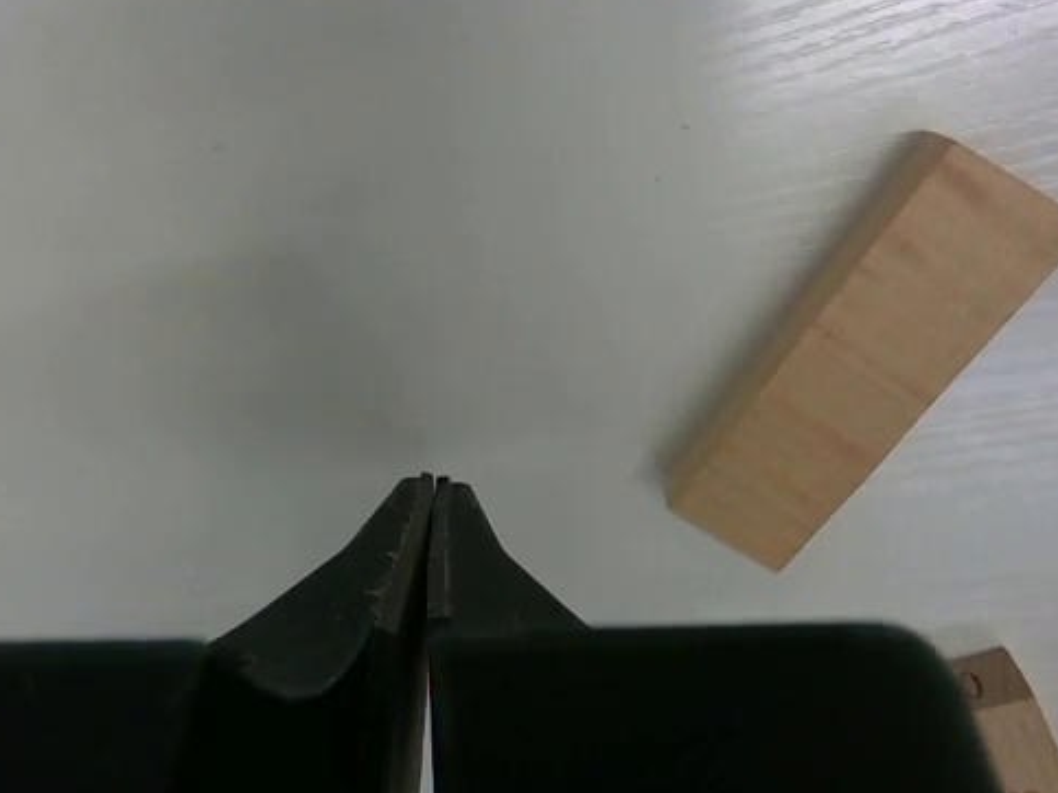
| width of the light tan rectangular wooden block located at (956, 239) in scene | 27 mm |
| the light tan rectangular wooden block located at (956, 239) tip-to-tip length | 74 mm |
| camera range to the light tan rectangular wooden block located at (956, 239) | 128 mm |
